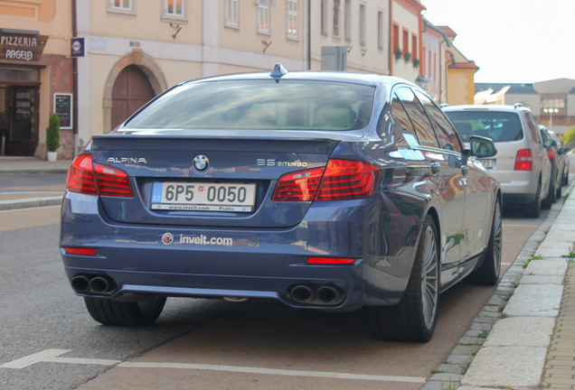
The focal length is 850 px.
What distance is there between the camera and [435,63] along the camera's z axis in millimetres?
59906

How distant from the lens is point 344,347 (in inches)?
189

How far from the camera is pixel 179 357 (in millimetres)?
4500

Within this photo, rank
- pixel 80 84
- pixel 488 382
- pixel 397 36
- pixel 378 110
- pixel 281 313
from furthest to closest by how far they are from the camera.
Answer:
pixel 397 36 → pixel 80 84 → pixel 281 313 → pixel 378 110 → pixel 488 382

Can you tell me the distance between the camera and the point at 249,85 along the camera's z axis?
5.16m

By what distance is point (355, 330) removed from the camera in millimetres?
5215

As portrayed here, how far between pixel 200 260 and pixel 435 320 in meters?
1.61

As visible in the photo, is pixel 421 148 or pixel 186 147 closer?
pixel 186 147

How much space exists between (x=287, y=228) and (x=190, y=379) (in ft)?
2.83

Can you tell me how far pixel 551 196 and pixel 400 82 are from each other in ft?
35.7

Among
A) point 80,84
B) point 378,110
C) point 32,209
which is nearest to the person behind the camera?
point 378,110

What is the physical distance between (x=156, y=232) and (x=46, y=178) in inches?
696

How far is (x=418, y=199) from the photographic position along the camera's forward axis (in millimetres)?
4680

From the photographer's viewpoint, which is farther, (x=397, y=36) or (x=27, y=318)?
(x=397, y=36)

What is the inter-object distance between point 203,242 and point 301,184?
1.86 feet

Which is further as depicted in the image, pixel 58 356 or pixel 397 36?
pixel 397 36

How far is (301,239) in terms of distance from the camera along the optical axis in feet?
13.5

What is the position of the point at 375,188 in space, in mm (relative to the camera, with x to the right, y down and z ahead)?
(438, -34, 4211)

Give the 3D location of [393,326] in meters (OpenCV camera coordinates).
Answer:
(0.59, 0.74, 4.74)

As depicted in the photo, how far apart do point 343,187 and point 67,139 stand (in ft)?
79.7

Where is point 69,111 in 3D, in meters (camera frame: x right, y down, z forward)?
(-7.00, -2.68, 27.14)

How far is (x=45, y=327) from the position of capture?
5.26 m

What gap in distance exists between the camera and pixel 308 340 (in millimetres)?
4949
